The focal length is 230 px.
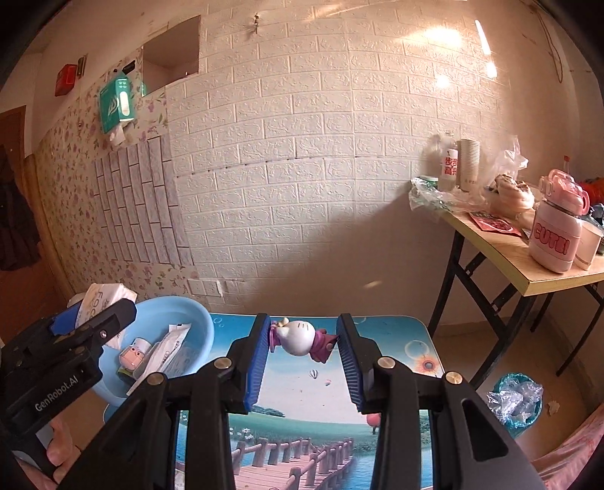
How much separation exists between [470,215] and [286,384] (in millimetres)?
520

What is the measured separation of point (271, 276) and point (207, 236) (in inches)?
12.43

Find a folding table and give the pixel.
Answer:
(529, 279)

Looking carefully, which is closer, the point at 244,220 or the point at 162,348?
the point at 162,348

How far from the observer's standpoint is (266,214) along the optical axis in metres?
0.826

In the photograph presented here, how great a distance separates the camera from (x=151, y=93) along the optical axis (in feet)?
1.997

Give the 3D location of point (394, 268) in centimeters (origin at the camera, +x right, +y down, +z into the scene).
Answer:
(36.3, 4.0, 86.7)

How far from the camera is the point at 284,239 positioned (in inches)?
33.98

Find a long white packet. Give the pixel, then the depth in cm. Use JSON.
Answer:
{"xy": [165, 352], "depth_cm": 30.9}

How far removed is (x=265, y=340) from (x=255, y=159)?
751 mm

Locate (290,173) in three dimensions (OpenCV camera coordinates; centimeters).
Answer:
(-4.3, -29.1, 74.6)

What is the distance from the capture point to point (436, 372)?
0.312 meters

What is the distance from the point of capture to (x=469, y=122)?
55.8 centimetres

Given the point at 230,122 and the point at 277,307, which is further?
the point at 277,307

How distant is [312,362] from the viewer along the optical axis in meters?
0.372

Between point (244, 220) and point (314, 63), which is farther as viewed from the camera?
point (244, 220)

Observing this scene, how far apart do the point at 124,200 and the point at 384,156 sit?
115.9 cm

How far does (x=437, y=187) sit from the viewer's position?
64.6 centimetres

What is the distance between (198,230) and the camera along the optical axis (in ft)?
2.907

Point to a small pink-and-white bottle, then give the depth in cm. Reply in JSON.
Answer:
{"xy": [134, 354], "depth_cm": 29.3}
